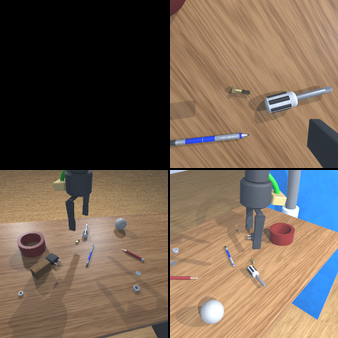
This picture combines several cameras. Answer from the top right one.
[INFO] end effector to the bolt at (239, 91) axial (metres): 0.098
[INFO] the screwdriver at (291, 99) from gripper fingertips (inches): 4.2
